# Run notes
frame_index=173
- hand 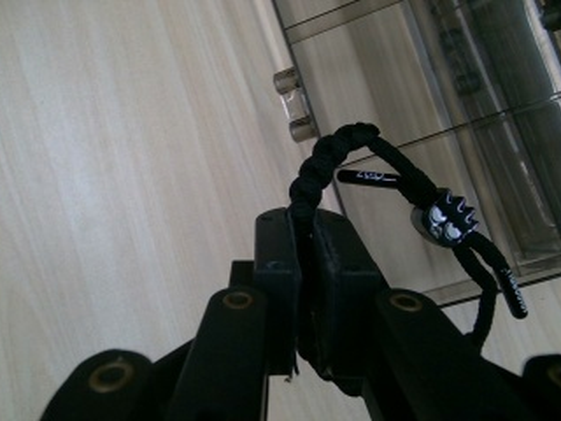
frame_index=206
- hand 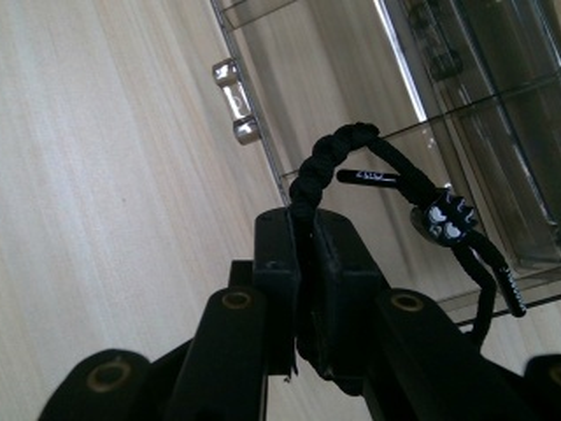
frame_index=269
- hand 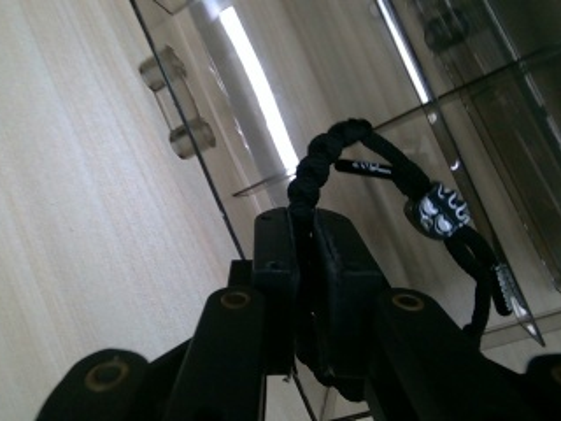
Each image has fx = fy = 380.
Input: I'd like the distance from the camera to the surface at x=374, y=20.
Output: Approximately 6.0 inches.
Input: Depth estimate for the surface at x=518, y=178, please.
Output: Looks like 5.9 inches.
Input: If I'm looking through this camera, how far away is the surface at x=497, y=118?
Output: 5.9 inches or so.
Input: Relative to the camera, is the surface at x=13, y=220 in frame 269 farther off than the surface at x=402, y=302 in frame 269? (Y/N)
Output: Y
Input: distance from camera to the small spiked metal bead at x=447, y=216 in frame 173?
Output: About 3.4 inches from the camera.
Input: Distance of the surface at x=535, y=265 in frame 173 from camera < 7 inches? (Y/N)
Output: N
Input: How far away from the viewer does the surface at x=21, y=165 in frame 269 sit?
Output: Around 6.2 inches.
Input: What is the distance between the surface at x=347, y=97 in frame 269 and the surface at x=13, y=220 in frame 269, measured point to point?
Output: About 5.9 inches, straight-line.
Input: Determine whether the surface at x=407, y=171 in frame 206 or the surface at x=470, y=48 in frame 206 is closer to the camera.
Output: Closer: the surface at x=407, y=171 in frame 206
